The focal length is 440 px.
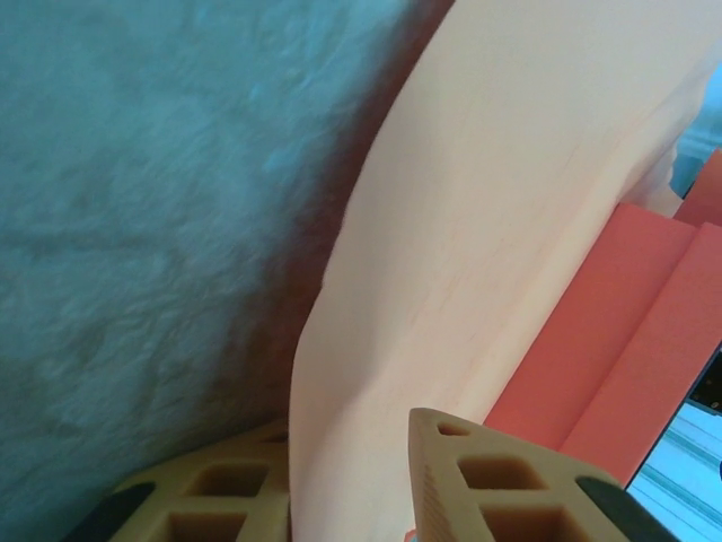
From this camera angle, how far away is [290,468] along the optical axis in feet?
0.216

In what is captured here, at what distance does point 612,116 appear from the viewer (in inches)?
6.03

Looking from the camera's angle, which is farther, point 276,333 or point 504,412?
point 504,412

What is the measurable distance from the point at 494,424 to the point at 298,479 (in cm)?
19.4

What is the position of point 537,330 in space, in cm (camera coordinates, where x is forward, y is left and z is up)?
(22.5, -9.3, -3.2)

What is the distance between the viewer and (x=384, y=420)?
0.412 feet

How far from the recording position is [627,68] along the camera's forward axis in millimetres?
141

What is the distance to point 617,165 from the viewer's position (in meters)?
0.192

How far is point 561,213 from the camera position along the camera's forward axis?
0.164m

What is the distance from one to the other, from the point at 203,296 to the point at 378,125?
38mm

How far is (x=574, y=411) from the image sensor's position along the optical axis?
218 millimetres

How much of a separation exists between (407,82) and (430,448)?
5.9cm

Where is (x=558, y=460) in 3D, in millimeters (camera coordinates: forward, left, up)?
(68, -32, -30)

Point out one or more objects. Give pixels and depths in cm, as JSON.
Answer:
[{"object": "pale sheet", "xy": [474, 226], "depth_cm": 11.4}]

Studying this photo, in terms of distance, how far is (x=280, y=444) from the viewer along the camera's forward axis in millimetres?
76

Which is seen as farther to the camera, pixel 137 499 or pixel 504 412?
pixel 504 412

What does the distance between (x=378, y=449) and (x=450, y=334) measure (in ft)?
0.135

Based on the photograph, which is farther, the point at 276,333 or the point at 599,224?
the point at 599,224
